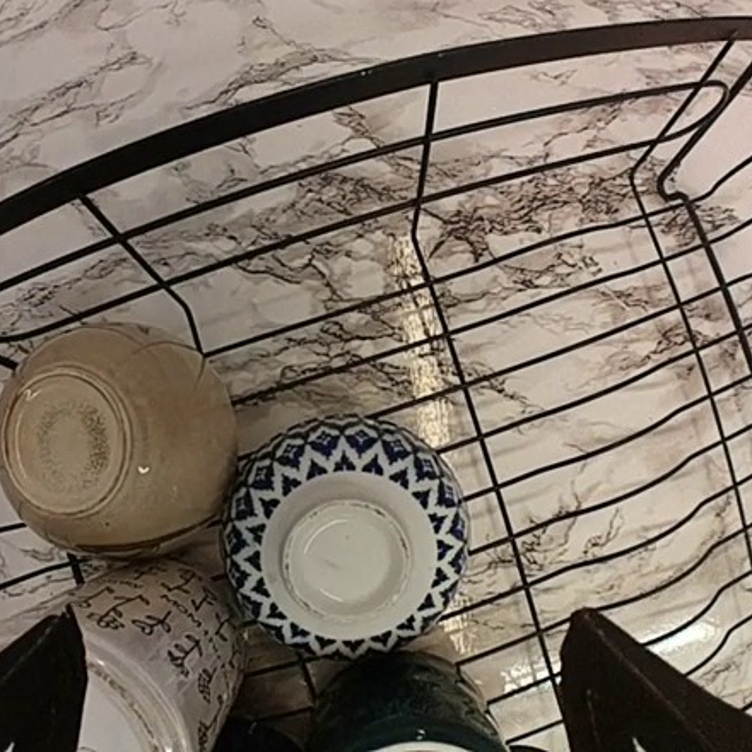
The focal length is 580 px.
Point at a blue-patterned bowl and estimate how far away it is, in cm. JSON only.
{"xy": [347, 513], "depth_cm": 21.2}
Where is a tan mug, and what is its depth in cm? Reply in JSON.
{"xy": [117, 419], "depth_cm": 21.0}
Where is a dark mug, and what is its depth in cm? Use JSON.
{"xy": [397, 699], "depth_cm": 19.4}
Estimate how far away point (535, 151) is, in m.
0.313
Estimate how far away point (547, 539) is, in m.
0.276
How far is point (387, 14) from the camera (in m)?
0.335
